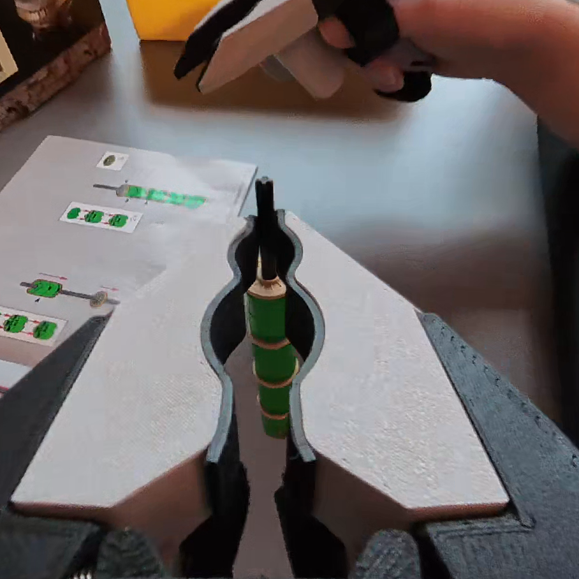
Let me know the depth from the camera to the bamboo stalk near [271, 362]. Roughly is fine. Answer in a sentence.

In this image, the depth of the bamboo stalk near [271, 362] is roughly 7 inches.

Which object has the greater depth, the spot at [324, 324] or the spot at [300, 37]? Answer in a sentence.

Between the spot at [300, 37] and the spot at [324, 324], the one that lies farther from the camera is the spot at [300, 37].

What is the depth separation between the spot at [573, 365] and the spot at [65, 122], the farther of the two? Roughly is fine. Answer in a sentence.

In this image, the spot at [65, 122] is behind the spot at [573, 365] by roughly 6 inches.

